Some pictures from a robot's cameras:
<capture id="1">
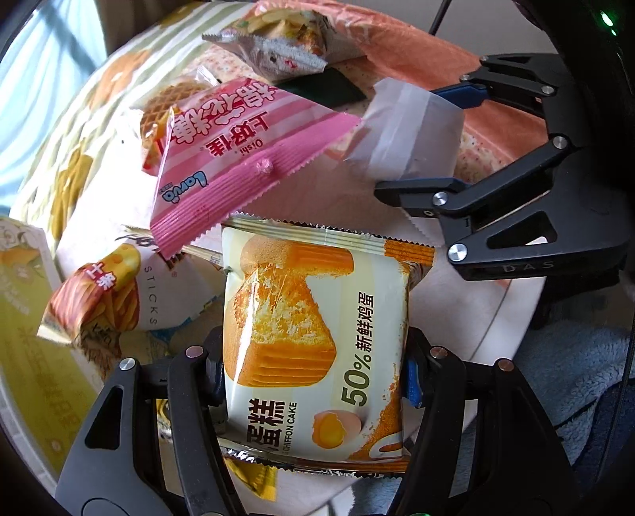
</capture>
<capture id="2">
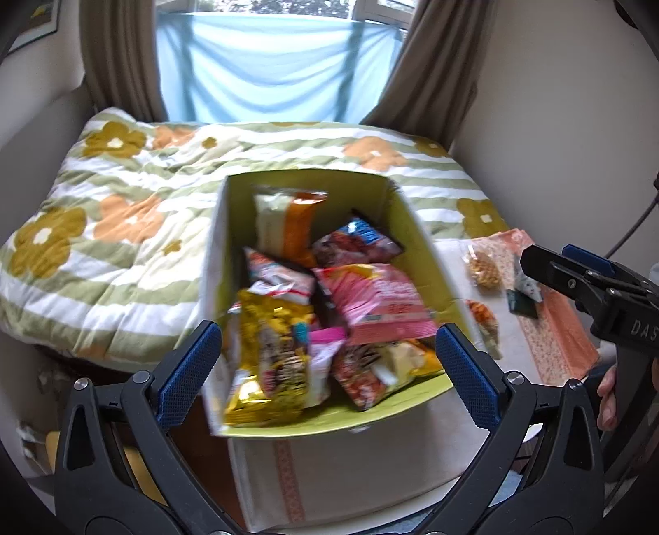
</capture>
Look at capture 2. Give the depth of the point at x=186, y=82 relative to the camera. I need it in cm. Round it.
99cm
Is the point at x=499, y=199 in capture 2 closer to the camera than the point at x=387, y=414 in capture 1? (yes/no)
No
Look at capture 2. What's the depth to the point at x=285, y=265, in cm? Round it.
31cm
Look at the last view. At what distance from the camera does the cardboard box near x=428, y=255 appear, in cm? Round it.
29cm
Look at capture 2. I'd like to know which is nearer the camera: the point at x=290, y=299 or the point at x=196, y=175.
The point at x=290, y=299
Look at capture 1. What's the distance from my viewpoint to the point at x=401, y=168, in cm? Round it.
12cm
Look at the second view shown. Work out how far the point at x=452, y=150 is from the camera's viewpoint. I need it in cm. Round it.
134cm
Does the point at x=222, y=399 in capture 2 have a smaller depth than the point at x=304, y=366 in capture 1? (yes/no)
No
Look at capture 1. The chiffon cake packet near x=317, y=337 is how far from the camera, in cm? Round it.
7cm
